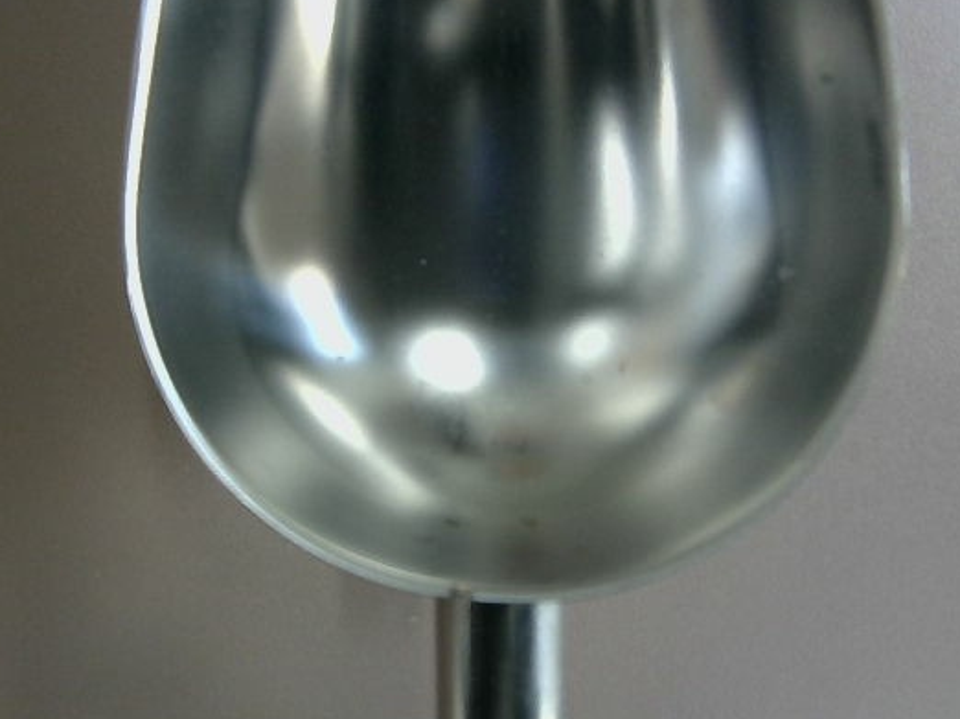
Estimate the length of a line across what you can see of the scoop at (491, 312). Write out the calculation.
True size ≈ 13.2 cm
Edge pixels: (135, 312), (878, 312)
Apparent size = 878 − 135 = 743 px
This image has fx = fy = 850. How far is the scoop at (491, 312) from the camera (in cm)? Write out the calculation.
Distance = focal length × true size / apparent size = 850 × 13.2 / 743 = 15.1 cm
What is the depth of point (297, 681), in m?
0.199
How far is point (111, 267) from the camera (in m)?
0.169
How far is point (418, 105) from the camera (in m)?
0.137
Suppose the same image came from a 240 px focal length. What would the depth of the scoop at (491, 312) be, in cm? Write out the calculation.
Distance = focal length × true size / apparent size = 240 × 13.2 / 743 = 4.3 cm
